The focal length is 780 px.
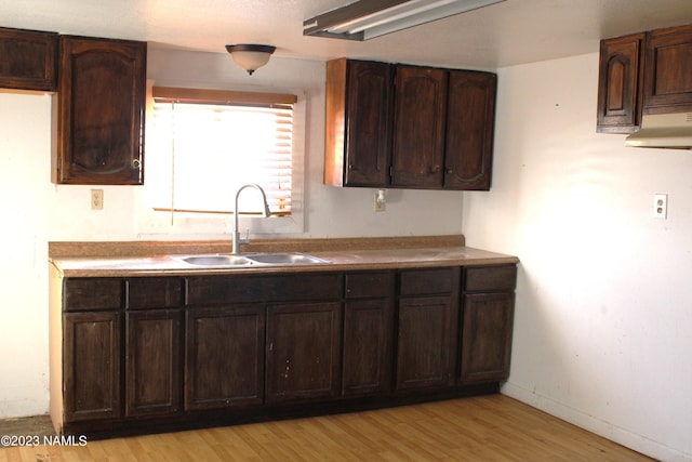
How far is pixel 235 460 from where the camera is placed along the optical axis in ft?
12.1

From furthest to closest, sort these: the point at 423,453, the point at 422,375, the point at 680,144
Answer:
the point at 422,375, the point at 423,453, the point at 680,144

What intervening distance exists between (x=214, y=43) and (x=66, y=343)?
1.72 m

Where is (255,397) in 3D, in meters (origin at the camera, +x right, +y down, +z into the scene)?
(-0.48, 0.88, 4.12)

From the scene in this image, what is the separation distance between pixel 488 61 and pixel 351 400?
7.08ft

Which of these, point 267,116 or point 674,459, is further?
point 267,116

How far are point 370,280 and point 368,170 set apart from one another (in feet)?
2.30

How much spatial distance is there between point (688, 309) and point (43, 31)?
344 centimetres

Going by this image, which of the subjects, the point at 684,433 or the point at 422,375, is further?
the point at 422,375

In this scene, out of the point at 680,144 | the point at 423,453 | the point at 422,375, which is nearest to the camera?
the point at 680,144

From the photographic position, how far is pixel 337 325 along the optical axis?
4.31 m

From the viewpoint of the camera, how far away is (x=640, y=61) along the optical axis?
3.62 metres

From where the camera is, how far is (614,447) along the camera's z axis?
13.3 feet

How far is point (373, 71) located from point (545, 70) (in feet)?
3.34

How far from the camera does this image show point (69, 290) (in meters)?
3.68

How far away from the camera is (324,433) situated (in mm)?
4098

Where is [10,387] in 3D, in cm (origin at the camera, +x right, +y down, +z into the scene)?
(-180, 84, 416)

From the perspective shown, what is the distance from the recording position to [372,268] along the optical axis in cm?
437

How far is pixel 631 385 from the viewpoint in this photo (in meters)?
4.04

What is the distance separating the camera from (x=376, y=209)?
5.02m

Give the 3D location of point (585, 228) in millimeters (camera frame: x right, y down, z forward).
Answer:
(1339, -12, 4336)

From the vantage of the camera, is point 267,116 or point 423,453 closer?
point 423,453

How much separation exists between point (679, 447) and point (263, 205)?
8.34ft
